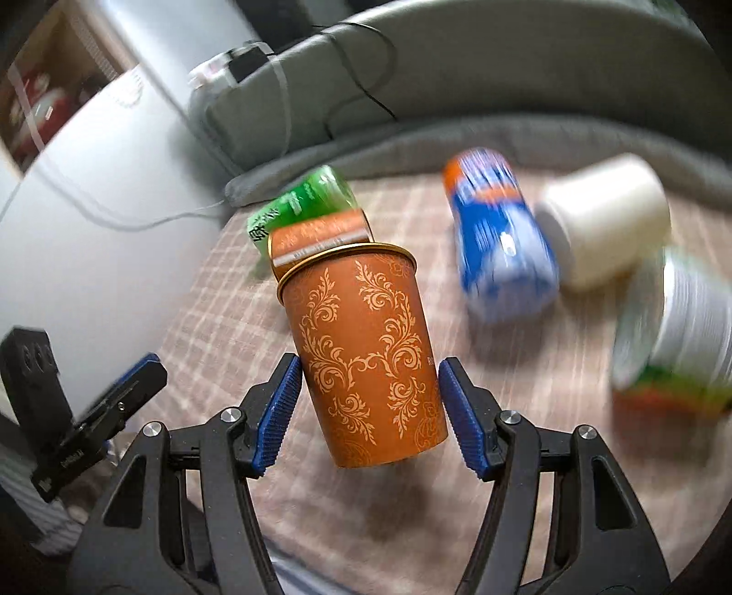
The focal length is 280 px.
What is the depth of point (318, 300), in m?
0.10
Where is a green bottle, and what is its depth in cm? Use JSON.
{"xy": [324, 193], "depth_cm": 26.5}
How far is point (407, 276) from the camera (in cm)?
12.0
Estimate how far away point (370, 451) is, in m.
0.09
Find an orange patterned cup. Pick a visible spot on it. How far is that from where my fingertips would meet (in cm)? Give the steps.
Where the fingertips would meet: pixel (370, 366), depth ~ 12.9 cm
Orange patterned cup: pixel (352, 302), depth ~ 10.3 cm
Ahead = object depth - fingertip depth = 10.3 - 12.9 = -2.6 cm
Right of the fingertips ~ -0.7 cm
Down from the fingertips ~ -3.2 cm
Distance = sqrt(ahead**2 + right**2 + down**2) = sqrt((-2.6)**2 + (-0.7)**2 + (-3.2)**2) = 4.2 cm
